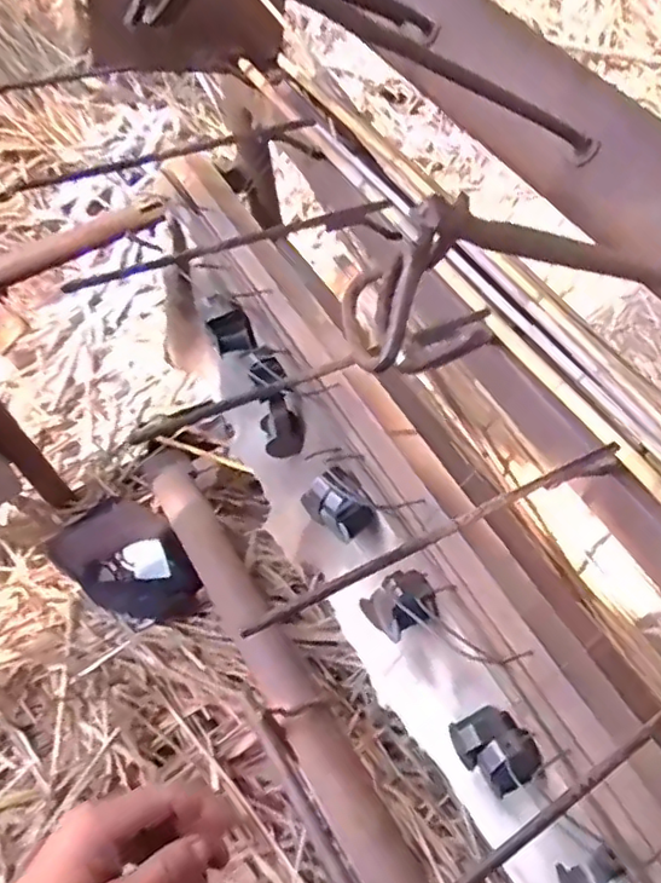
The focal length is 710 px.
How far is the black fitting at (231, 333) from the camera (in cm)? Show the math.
Edges: (227, 311), (244, 351)
True size ≈ 5.5 cm
Size in the image = √((244 − 227)² + (351 − 311)²) = 43 px
Distance from the camera = focal length × true size / size in the image = 710 × 5.5 / 43 = 90.8 cm
